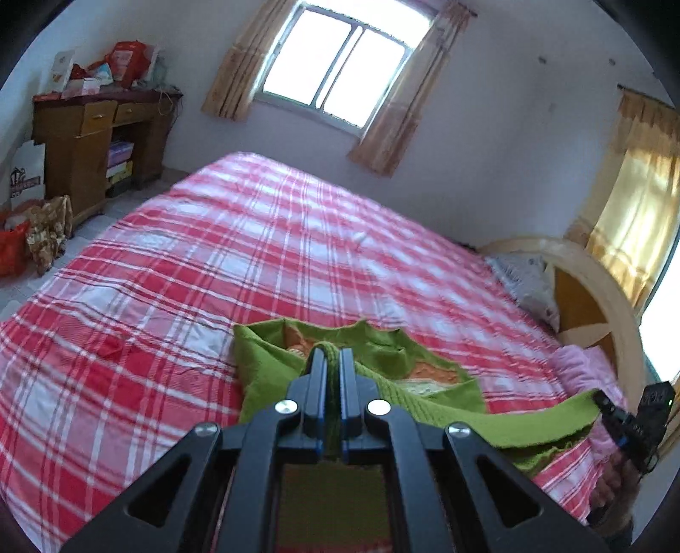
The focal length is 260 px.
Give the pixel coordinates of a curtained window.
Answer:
(336,72)

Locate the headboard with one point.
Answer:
[595, 289]

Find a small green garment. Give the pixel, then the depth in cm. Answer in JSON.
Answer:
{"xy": [272, 374], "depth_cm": 25.8}

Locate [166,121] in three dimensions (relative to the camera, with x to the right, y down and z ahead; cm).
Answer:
(-124.8, -126.9, 135.5)

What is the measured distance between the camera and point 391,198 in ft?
6.739

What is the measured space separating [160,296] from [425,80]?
7.111 feet

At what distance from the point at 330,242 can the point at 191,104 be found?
1.878m

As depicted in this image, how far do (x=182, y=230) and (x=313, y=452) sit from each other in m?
0.470

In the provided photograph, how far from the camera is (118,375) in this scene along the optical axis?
0.183 metres

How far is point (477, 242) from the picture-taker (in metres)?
1.971

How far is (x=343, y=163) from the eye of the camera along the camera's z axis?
1.879m

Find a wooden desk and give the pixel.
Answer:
[89, 136]

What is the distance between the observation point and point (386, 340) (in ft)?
1.439

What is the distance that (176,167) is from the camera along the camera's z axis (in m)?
1.706

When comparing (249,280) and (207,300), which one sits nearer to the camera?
(207,300)

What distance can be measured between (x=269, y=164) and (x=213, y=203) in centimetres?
64.5

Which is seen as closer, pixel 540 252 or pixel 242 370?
pixel 242 370

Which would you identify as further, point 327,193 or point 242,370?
point 327,193

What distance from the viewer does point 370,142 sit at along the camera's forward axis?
5.692 ft

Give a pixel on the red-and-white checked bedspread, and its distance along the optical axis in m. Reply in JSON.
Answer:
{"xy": [213, 255], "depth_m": 0.403}

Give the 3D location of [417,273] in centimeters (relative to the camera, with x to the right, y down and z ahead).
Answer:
(26.2, -5.1, 77.2)

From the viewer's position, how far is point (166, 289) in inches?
11.87
